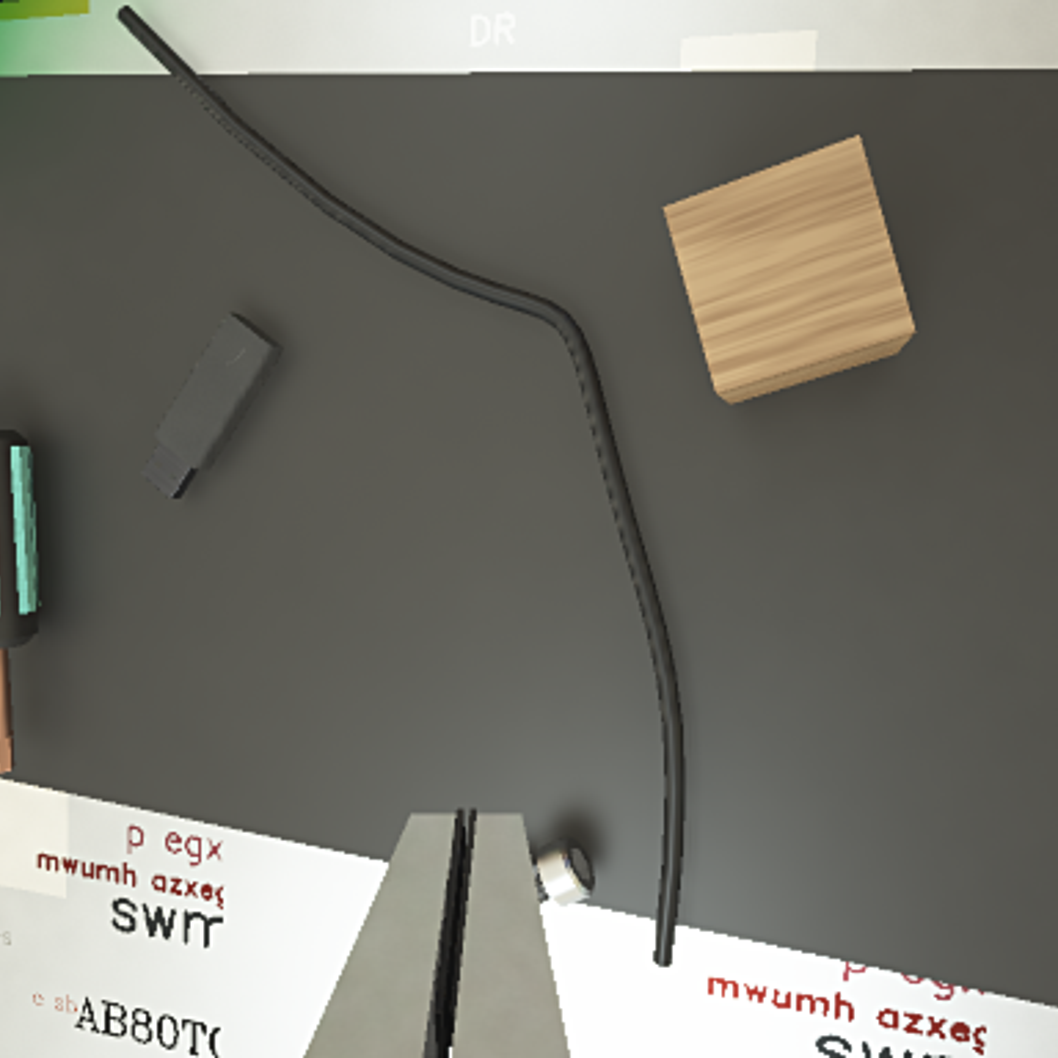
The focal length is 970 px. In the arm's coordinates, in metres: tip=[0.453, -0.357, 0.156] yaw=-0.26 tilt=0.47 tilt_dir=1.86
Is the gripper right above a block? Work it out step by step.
Block: pixel (792, 274)
Going straight down, the gripper lands at: (628, 659)
Offset right in the image: about 0.039 m
Offset up in the image: about 0.087 m
Image right, in the arm's axes = (cos(yaw), sin(yaw)) = (cos(-0.26), sin(-0.26)) = (0.966, -0.257)
Image up, in the arm's axes = (-sin(yaw), cos(yaw)) = (0.257, 0.966)
Move = offset right * image right + offset up * image up = 0.039 * (0.966, -0.257) + 0.087 * (0.257, 0.966) = (0.060, 0.074) m
Goal = tip + move = (0.453, -0.357) + (0.060, 0.074) = (0.513, -0.283) m
Distance to move = sqrt(0.060^2 + 0.074^2) = 0.095 m
Lined up (within 0.02 m)? 0.095 >= 0.02, so no
